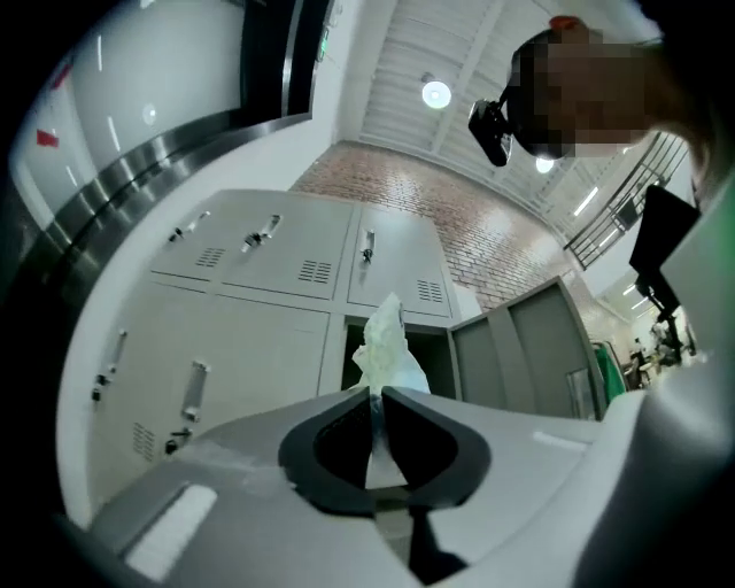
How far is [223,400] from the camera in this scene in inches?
8.07

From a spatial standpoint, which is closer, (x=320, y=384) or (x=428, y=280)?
(x=320, y=384)

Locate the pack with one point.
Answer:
[384,346]

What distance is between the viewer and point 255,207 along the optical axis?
403 millimetres

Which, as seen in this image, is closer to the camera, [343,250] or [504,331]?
[504,331]

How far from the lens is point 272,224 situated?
1.274 feet

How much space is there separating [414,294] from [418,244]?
180mm

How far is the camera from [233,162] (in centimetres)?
53.6

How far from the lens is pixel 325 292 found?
0.342 meters

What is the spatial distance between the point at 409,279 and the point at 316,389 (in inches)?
12.10

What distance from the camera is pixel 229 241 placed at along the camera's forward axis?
0.335m

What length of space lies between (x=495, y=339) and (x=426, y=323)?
5.63 inches

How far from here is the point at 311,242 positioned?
391 mm

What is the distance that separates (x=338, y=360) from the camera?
288 mm

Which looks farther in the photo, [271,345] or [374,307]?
[374,307]

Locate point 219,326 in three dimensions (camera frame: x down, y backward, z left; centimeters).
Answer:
(5.5, -25.5, 27.6)

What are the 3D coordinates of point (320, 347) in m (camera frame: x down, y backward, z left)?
(0.089, -0.291, 0.088)

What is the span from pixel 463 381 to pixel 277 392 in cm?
34.6
